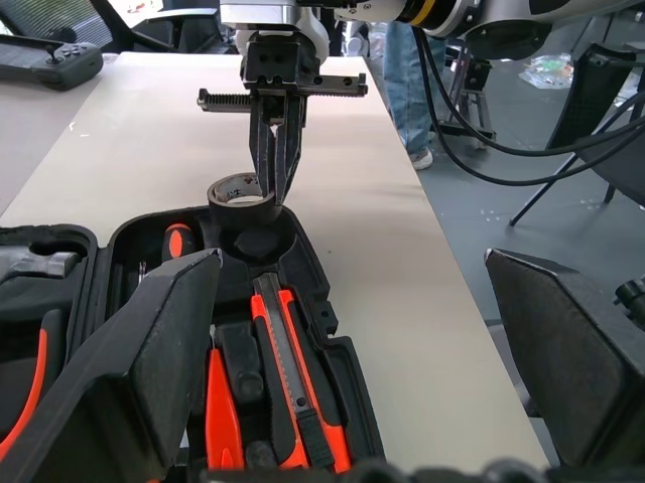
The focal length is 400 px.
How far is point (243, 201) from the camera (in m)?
0.303
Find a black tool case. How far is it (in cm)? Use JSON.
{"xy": [131, 412], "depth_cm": 6.1}
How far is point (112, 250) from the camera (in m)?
0.277
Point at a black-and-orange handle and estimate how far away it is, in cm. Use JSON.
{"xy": [179, 242], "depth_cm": 29.1}
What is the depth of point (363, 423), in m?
0.207
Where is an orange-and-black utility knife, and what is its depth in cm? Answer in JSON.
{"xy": [307, 433], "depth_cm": 20.3}
